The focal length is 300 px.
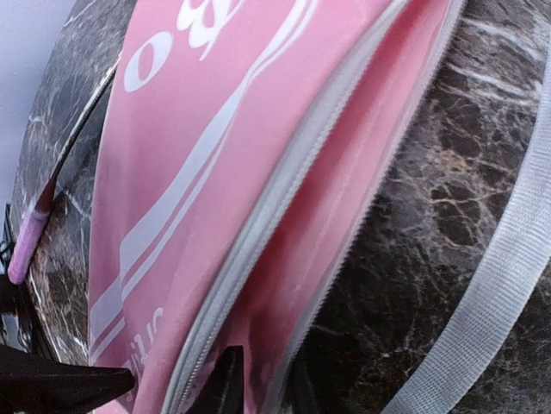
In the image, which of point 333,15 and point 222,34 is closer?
point 333,15

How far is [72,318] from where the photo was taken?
0.205 m

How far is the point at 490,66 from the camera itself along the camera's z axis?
2.71 inches

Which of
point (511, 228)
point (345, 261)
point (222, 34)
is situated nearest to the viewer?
point (511, 228)

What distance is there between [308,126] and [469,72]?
0.192 ft

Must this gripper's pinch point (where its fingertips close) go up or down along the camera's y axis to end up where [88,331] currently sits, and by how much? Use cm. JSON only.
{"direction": "down", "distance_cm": 4.4}

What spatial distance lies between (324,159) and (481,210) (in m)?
0.050

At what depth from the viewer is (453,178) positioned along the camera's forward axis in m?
0.076

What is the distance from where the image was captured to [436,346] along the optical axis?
0.242ft

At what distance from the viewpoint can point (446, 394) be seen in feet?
0.225

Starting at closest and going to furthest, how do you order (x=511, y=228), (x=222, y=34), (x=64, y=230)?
1. (x=511, y=228)
2. (x=222, y=34)
3. (x=64, y=230)

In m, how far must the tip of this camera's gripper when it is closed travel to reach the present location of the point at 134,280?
0.082

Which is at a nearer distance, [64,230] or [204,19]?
[204,19]

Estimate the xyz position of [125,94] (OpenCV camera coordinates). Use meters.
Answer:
(-0.084, -0.067, 0.152)

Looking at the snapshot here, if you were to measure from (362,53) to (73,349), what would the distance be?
0.298m

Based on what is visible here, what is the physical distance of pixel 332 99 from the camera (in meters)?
0.075

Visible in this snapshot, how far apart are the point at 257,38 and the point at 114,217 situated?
12.0cm

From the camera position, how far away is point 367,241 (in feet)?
0.292

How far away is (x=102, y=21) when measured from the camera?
229mm

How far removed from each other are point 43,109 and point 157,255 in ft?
1.142

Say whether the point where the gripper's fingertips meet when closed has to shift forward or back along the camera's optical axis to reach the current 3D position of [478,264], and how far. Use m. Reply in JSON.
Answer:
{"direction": "back", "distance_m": 0.023}

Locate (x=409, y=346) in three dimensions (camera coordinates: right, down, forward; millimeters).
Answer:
(45, 43, 78)

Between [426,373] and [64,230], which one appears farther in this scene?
[64,230]

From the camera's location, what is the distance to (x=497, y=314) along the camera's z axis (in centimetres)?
6.5

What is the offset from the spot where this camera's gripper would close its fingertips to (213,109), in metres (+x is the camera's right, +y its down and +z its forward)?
(-0.023, -0.092, 0.023)

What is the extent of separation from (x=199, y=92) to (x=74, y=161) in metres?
0.163

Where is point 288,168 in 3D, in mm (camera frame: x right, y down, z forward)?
(6, -10, 77)
